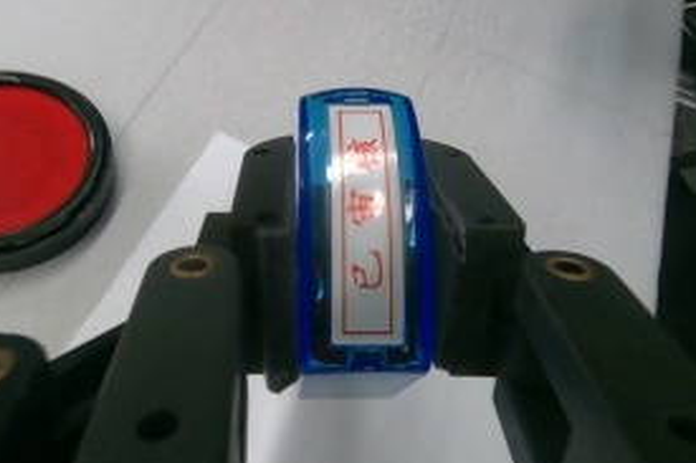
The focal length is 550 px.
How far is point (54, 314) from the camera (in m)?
0.162
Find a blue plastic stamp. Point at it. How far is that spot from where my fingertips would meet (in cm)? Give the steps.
Where the fingertips would meet: at (338, 214), depth ≈ 10.8 cm
Blue plastic stamp: at (368, 327), depth ≈ 9.5 cm
Ahead = object depth - fingertip depth = 9.5 - 10.8 = -1.3 cm
Right of the fingertips ≈ 0.5 cm
Down from the fingertips ≈ 2.0 cm
Straight-line distance = sqrt(ahead^2 + right^2 + down^2) = sqrt((-1.3)^2 + 0.5^2 + 2.0^2) = 2.4 cm
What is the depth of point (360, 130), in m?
0.102
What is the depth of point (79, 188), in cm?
16.8
